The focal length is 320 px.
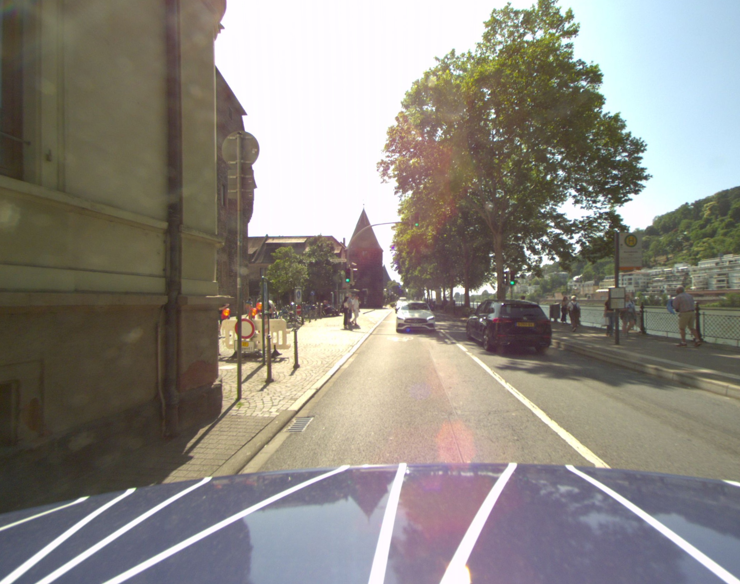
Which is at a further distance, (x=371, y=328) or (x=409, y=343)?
(x=371, y=328)

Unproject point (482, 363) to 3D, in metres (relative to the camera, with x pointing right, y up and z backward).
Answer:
(3.00, -1.87, -8.13)

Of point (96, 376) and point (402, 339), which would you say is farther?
point (402, 339)

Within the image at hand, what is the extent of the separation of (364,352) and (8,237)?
8.37 m

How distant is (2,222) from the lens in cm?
264

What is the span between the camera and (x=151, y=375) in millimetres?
3696

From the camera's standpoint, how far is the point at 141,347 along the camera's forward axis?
3608 millimetres

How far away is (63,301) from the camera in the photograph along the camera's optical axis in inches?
118

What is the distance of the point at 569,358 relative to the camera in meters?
9.08

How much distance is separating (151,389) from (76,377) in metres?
0.73

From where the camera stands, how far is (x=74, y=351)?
3.03 metres

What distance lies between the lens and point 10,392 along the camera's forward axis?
105 inches

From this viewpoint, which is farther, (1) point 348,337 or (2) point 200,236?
(1) point 348,337

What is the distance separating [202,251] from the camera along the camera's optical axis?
14.1ft

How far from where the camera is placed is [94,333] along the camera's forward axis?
10.5 ft

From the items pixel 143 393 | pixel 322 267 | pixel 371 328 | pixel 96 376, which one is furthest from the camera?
pixel 322 267

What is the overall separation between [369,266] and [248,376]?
188ft

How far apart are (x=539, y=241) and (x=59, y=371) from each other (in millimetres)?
25595

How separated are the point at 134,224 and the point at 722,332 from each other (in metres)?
14.1

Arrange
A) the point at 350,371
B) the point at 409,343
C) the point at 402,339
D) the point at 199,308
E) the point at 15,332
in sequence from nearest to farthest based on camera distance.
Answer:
the point at 15,332 → the point at 199,308 → the point at 350,371 → the point at 409,343 → the point at 402,339

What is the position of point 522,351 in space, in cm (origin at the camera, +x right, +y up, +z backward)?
(391, -151, -777)

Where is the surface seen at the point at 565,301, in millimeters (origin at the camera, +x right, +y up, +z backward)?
(11468, -542, -17688)

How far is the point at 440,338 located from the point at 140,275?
11.3 metres
